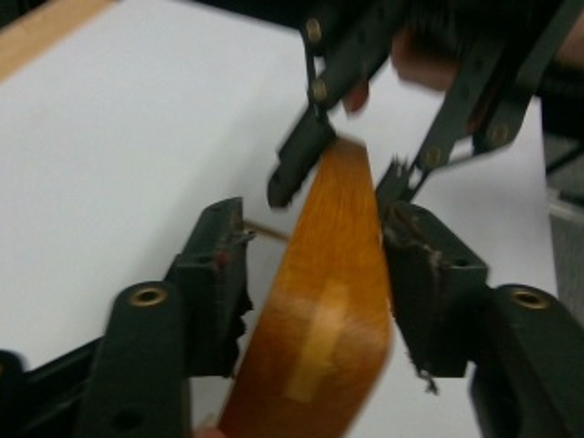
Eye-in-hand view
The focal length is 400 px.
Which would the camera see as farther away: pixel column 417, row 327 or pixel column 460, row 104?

pixel column 460, row 104

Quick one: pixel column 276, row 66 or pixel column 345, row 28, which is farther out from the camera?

pixel column 276, row 66

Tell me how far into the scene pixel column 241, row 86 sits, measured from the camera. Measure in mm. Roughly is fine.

405

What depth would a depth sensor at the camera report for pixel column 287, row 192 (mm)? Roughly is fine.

160

